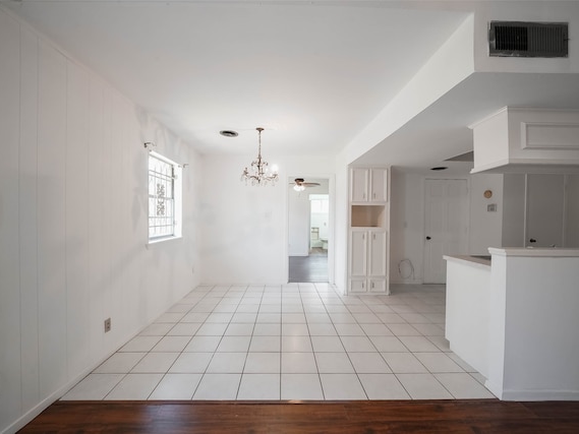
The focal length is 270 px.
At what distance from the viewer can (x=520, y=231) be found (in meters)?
4.74

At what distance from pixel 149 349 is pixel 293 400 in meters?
1.59

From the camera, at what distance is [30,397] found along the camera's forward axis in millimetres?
1676

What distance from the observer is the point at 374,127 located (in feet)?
10.3

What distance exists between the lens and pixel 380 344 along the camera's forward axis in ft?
9.27

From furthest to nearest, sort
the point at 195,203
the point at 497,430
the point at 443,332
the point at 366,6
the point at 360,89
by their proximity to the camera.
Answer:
the point at 195,203
the point at 443,332
the point at 360,89
the point at 497,430
the point at 366,6

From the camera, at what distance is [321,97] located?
100 inches

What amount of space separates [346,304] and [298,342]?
152 centimetres

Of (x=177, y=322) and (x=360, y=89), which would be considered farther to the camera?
(x=177, y=322)

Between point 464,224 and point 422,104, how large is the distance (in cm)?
419

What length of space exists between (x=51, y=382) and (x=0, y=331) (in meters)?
0.62

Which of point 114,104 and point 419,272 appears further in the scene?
point 419,272

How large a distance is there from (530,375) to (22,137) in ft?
12.5

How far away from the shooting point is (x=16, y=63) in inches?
61.8

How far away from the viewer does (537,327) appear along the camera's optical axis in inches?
78.2

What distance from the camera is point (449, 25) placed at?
5.22ft

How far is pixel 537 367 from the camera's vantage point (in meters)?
2.00

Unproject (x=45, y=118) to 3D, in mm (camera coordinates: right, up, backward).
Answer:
(-1623, 656, -1759)

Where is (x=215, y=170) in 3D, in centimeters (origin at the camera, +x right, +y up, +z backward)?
(-146, 92, -523)

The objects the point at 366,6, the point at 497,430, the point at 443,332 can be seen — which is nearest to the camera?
the point at 366,6

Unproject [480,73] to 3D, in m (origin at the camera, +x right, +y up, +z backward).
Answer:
(1.09, 0.82, -1.53)

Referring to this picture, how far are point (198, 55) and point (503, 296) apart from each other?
282cm

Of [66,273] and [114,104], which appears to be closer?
[66,273]
